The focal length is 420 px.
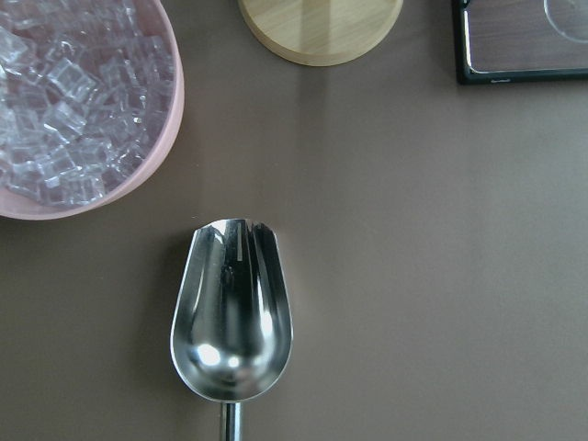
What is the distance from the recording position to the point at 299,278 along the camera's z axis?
0.372 m

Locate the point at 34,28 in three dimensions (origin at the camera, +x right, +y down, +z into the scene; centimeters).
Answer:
(-20.6, -15.0, 33.4)

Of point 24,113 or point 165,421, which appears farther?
point 165,421

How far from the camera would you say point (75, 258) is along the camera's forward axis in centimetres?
38.1

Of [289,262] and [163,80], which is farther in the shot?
[289,262]

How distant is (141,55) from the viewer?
0.334m

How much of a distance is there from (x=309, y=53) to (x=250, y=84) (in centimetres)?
5.8

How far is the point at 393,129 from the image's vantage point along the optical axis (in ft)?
1.222

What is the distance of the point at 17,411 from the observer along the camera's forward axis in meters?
0.380

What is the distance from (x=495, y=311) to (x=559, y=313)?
2.15 inches

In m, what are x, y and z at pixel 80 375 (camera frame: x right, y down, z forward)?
(-0.191, 0.139, 0.377)

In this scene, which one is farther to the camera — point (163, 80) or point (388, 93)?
point (388, 93)

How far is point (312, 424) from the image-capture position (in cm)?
36.9

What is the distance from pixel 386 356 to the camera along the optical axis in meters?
0.368

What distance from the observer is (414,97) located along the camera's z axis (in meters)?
0.372

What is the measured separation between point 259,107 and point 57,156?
0.168m

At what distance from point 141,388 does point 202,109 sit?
25.3cm

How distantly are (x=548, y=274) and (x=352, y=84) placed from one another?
0.773 ft

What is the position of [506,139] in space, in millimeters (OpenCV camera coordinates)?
(184, -69, 369)

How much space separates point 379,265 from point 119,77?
10.38 inches

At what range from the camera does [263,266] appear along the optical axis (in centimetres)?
34.8
